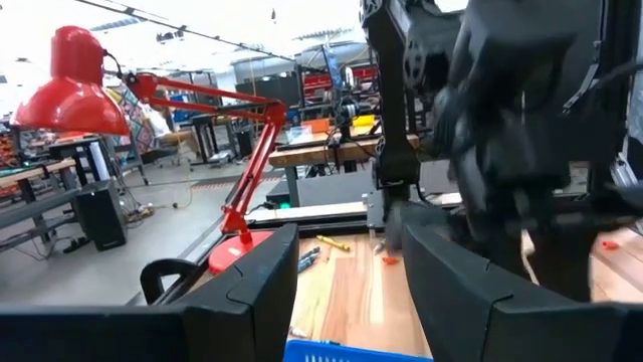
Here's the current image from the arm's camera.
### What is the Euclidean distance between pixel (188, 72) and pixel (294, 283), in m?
5.997 m

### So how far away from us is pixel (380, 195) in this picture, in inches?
Somewhere near 29.2 in.

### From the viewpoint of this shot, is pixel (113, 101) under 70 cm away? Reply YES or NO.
YES

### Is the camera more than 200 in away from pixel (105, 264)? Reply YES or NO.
NO

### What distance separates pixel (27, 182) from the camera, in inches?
Its depth is about 120.6 in.

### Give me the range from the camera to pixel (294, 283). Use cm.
It's roughly 9.7 cm from the lens.

